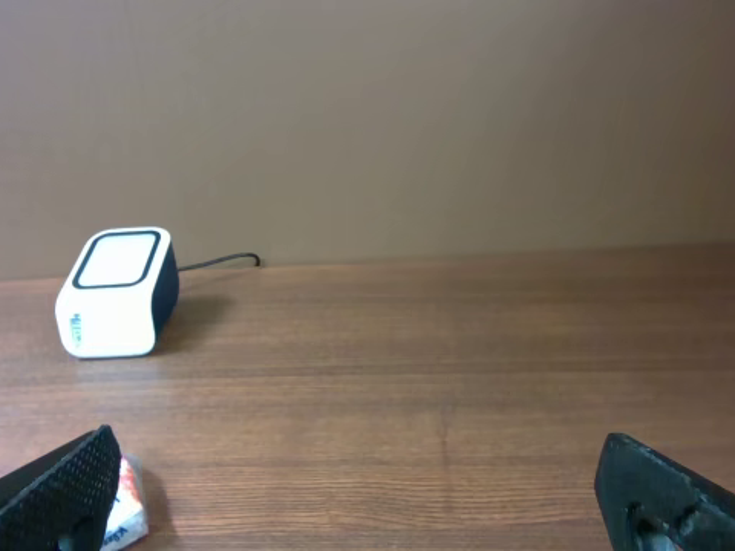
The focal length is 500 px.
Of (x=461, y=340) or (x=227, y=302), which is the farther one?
(x=227, y=302)

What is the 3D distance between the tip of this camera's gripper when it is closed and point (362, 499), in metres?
0.240

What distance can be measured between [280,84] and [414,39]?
0.502 feet

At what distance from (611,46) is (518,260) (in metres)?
0.258

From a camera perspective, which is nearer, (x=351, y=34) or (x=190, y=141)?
(x=351, y=34)

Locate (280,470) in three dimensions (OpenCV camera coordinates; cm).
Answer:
(-5.8, 13.2, 33.4)

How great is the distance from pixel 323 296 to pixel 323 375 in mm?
148

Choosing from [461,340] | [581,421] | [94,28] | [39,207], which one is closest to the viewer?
[581,421]

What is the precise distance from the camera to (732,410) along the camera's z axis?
36.7 centimetres

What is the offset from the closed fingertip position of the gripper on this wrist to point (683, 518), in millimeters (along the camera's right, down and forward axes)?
(47, 0, -23)

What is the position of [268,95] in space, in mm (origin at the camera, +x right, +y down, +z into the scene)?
(-111, -202, 553)

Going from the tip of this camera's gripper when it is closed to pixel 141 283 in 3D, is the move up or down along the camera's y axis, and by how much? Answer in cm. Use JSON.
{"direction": "up", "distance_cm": 2.7}

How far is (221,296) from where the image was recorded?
0.573 meters

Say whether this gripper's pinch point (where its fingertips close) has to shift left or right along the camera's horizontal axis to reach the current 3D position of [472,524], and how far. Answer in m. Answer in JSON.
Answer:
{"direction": "right", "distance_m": 0.063}

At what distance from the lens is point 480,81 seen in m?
0.553

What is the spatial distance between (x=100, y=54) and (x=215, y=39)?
0.127m

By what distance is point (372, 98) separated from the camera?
0.558 metres

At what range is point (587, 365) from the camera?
0.425 m

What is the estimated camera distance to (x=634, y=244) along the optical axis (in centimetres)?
64.6

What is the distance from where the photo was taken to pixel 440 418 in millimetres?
374

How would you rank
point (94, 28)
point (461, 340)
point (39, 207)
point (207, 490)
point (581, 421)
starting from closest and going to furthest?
point (207, 490) < point (581, 421) < point (461, 340) < point (94, 28) < point (39, 207)

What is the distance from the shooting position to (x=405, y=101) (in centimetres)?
56.0

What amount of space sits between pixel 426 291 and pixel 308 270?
0.156m

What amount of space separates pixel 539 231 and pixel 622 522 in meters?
0.583

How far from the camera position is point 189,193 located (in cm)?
60.0

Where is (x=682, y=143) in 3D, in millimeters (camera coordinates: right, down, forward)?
(372, -157, 589)

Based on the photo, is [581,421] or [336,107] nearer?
[581,421]
